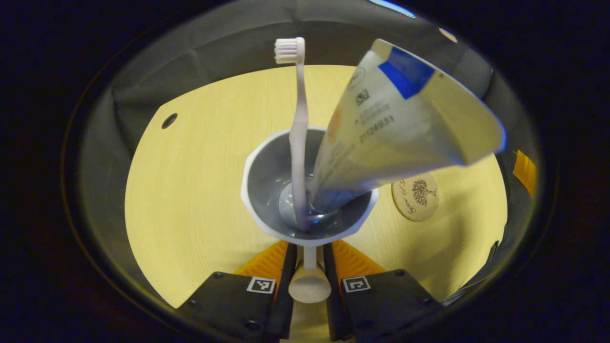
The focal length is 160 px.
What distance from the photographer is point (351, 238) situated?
0.17 meters

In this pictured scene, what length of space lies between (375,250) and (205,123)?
1.228 ft

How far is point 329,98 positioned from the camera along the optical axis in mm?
257

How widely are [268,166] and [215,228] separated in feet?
0.45

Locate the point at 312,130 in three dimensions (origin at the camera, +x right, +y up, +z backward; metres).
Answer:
(0.004, 0.036, -0.098)

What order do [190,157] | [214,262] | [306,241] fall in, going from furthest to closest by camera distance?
1. [190,157]
2. [214,262]
3. [306,241]

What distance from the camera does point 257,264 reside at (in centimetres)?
9.0

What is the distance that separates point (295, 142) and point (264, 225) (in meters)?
0.06

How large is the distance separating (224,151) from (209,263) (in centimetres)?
18.9

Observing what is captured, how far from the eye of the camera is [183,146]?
0.702 ft

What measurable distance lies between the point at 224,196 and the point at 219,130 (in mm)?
135

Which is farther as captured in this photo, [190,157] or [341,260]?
[190,157]

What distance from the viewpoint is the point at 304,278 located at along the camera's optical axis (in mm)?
71

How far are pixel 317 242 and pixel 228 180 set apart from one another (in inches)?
6.48

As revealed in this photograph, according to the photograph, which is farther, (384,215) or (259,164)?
(384,215)

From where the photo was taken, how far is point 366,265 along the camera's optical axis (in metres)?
0.08

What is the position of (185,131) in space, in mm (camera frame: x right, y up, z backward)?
(-253, 109, -230)

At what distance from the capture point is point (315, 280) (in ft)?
0.23

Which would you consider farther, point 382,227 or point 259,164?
point 382,227

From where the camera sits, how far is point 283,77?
291 mm

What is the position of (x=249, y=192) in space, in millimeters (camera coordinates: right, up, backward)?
(-33, -10, -85)

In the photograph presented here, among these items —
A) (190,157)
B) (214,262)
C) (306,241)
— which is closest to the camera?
(306,241)

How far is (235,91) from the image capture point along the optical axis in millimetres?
274
